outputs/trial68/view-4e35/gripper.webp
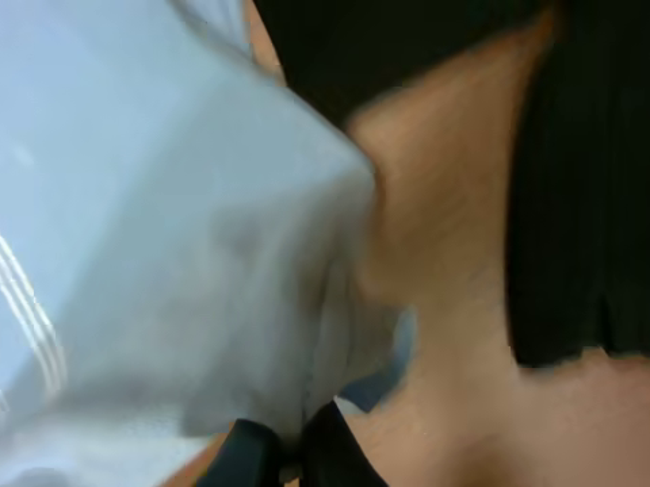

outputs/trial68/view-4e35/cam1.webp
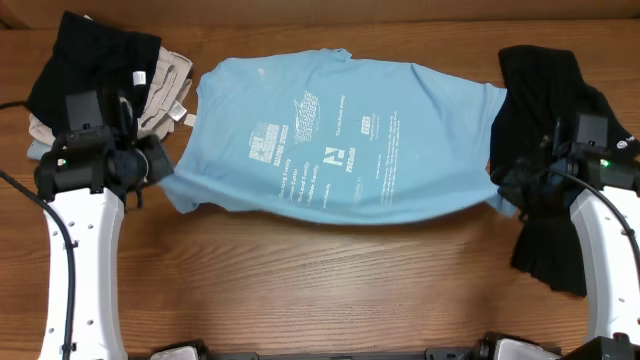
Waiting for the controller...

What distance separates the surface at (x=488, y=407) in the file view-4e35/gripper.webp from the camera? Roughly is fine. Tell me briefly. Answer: Depth: 24 cm.
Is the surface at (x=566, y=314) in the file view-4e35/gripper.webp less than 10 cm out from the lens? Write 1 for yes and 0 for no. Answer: 0
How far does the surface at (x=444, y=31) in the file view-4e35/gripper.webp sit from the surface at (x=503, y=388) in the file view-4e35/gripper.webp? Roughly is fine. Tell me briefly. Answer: They're about 18 cm apart.
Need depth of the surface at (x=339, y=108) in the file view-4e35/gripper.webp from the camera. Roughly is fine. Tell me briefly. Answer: Close to 21 cm.
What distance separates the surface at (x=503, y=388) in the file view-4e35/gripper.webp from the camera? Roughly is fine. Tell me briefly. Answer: It's 24 cm away.
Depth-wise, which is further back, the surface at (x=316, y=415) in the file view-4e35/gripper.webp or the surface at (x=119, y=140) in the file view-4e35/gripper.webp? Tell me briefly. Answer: It's the surface at (x=119, y=140) in the file view-4e35/gripper.webp.
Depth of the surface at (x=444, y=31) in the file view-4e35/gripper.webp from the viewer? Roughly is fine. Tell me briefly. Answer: It's roughly 19 cm from the lens.
